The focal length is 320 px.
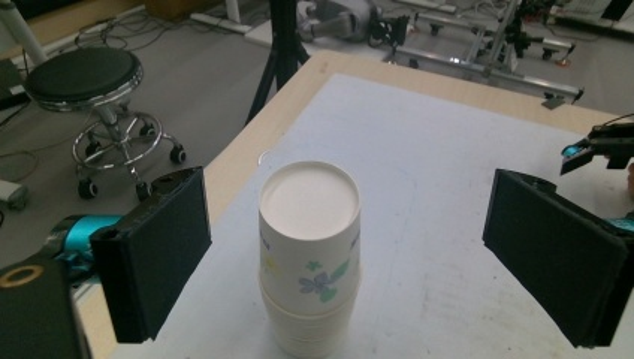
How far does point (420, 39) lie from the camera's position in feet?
6.79

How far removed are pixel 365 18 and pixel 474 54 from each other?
25.33 inches

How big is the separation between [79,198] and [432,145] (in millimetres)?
1279

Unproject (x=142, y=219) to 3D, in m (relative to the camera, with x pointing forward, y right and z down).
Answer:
(0.069, -0.037, 0.009)

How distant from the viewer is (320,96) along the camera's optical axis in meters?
0.55

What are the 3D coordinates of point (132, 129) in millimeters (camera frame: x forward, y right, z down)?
(1387, -790, -210)

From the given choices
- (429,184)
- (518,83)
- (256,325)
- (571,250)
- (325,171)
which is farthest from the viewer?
(518,83)

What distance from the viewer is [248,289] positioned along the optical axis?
323mm

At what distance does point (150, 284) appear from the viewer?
0.07 meters

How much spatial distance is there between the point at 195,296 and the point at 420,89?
1.678 ft

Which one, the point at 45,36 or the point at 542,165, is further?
the point at 45,36

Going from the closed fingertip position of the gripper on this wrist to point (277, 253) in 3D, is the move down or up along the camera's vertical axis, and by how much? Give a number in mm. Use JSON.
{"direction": "down", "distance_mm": 32}

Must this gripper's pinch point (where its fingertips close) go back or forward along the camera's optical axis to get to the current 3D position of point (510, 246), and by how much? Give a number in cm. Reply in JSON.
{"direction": "back", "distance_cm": 2.1}

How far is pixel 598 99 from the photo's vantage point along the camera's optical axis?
5.496 ft

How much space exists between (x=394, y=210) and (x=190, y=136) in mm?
1227

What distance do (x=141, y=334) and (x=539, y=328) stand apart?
359 millimetres

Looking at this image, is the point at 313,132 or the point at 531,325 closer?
the point at 531,325

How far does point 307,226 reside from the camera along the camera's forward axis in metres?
0.16

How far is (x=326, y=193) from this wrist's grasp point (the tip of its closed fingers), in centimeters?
6.4

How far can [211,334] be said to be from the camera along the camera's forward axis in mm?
292

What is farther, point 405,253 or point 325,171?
point 405,253

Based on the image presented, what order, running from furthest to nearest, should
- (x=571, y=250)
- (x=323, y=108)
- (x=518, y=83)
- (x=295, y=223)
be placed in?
1. (x=518, y=83)
2. (x=323, y=108)
3. (x=295, y=223)
4. (x=571, y=250)

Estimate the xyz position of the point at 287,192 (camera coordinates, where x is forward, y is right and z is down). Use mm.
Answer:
(177, -15, 8)

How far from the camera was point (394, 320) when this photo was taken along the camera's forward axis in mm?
306

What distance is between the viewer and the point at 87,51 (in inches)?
40.73

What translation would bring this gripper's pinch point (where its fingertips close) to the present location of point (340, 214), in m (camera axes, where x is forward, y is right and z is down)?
(0.054, 0.002, 0.012)

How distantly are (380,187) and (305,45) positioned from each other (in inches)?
67.71
